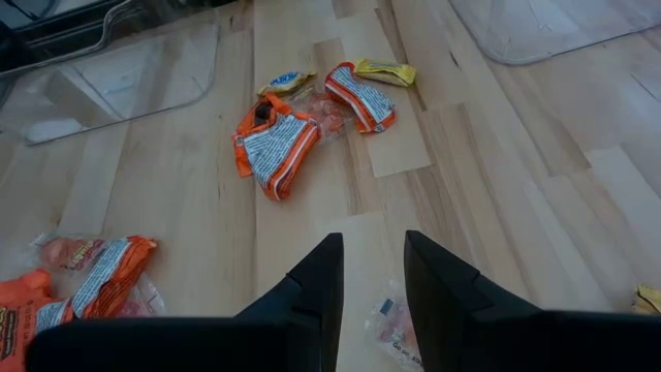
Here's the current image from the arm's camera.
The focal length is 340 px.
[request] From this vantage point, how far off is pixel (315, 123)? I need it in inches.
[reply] 10.2 inches
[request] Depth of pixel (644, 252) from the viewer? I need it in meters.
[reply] 0.185 meters
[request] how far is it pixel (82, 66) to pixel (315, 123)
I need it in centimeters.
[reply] 36.4 centimeters
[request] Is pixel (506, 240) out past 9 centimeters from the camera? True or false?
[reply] True
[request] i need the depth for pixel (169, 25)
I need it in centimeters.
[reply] 42.9 centimeters
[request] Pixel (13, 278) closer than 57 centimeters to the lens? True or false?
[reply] True
